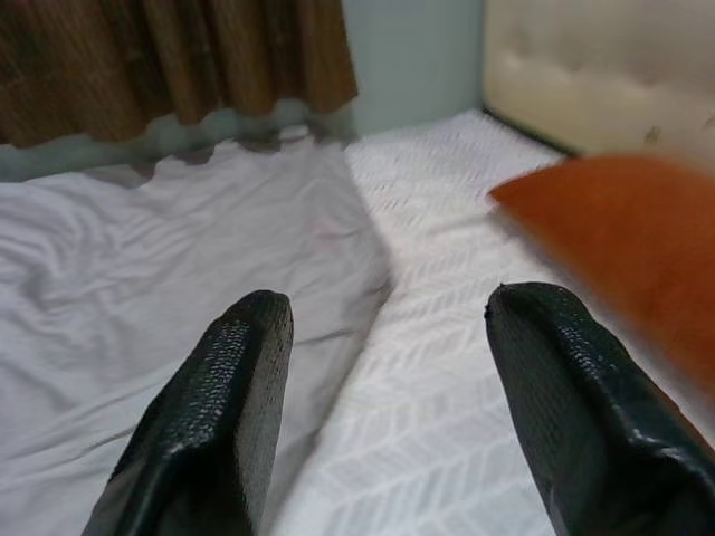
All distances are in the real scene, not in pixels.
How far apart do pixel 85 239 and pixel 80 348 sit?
0.308 metres

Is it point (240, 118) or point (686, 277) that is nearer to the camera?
point (686, 277)

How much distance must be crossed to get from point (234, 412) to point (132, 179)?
101.2 cm

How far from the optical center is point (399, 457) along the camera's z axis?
1.316 ft

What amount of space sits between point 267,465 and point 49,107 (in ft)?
3.580

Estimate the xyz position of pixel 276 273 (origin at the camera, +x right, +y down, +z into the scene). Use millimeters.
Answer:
(-119, 7, 634)

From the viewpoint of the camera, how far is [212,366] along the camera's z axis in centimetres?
6.8

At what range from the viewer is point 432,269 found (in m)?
0.627

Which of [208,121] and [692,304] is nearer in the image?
[692,304]

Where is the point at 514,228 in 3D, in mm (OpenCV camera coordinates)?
(232, -61, 688)

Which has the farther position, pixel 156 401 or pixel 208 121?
pixel 208 121

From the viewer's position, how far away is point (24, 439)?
447 millimetres

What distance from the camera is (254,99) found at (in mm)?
910

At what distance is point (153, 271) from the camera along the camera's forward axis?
67.7 centimetres

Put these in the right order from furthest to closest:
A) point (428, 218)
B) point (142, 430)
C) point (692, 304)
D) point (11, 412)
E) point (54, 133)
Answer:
point (54, 133) > point (428, 218) > point (11, 412) > point (692, 304) > point (142, 430)

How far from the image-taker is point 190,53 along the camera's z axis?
2.847 ft

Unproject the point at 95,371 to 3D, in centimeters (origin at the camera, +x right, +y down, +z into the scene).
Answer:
(-30.5, 11.8, 51.6)

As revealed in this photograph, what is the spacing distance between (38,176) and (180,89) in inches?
15.88

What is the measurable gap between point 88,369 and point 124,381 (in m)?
0.065

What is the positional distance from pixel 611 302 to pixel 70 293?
709mm

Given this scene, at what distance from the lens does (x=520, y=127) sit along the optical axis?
100.5cm

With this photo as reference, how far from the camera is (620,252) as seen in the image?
0.470 metres

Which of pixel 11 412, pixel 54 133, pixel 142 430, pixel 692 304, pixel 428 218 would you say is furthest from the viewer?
pixel 54 133
